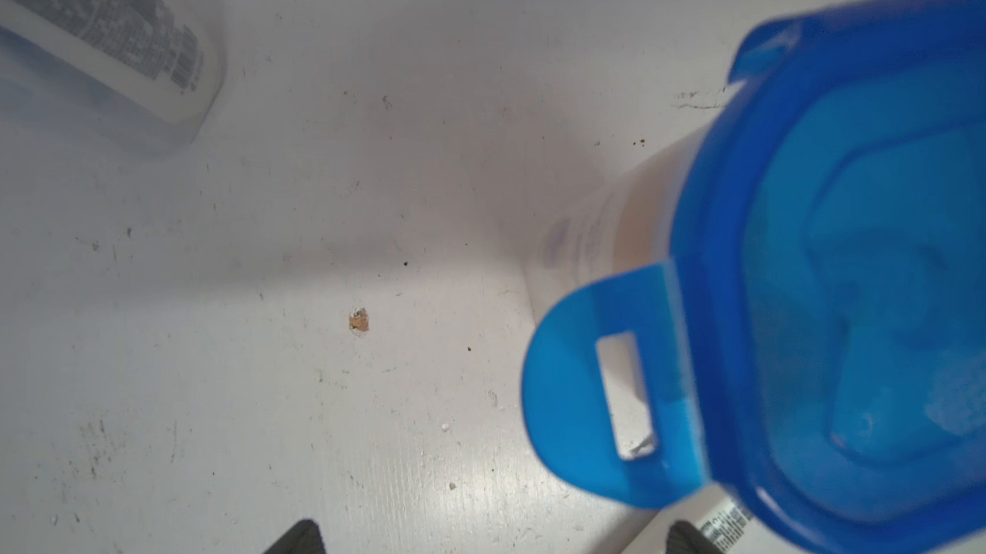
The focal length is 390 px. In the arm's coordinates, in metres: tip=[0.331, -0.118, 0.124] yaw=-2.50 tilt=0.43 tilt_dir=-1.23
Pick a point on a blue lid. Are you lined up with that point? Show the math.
Blue lid: pixel (899, 64)
Spot straight below the gripper: (448, 400)
Gap right in the picture ≈ 0.061 m
Gap up in the picture ≈ 0.089 m
Picture right, in the arm's axes = (cos(yaw), sin(yaw)) = (cos(-2.50), sin(-2.50)) = (-0.801, -0.598)
Picture up, in the arm's axes = (-sin(yaw), cos(yaw)) = (0.598, -0.801)
Move = gap right × picture right + gap up × picture up = 0.061 × (-0.801, -0.598) + 0.089 × (0.598, -0.801) = (0.004, -0.108) m
Goal = tip + move = (0.331, -0.118) + (0.004, -0.108) = (0.335, -0.226) m
Distance to move = √(0.004² + (-0.108)²) = 0.108 m
Lined up (within 0.02 m)? 0.108 ≥ 0.02, so no
